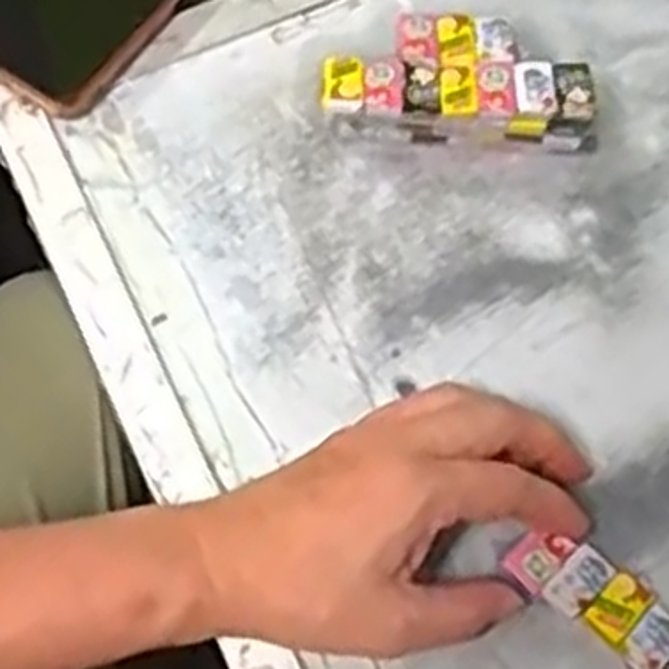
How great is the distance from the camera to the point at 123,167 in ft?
1.921

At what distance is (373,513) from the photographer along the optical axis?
468mm

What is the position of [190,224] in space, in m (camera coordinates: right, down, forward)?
(-0.065, -0.050, 0.575)

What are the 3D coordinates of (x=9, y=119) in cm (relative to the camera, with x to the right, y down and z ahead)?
(-15.2, -10.0, 59.0)

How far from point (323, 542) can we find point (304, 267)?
0.481ft

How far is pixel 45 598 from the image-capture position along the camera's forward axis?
434 mm

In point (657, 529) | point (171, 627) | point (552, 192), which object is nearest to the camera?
point (171, 627)

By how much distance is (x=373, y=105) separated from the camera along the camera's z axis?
55.9 centimetres

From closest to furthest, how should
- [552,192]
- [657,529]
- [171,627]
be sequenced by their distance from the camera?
[171,627] < [657,529] < [552,192]

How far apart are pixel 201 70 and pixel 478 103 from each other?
138 mm

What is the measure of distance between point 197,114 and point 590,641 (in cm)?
28.9

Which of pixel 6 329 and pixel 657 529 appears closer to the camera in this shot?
pixel 657 529

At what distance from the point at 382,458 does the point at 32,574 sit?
13.2 centimetres

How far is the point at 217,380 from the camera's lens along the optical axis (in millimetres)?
547

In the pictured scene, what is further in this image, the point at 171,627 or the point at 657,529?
the point at 657,529

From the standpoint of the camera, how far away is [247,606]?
1.504 feet

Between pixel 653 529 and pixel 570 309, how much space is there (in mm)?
100

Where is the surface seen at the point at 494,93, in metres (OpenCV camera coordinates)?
(0.070, -0.106, 0.559)

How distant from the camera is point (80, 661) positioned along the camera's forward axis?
1.447 ft

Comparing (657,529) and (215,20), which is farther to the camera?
(215,20)

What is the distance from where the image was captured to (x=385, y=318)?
1.835ft

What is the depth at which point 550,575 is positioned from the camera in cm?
51.0

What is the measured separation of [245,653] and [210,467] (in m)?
0.077
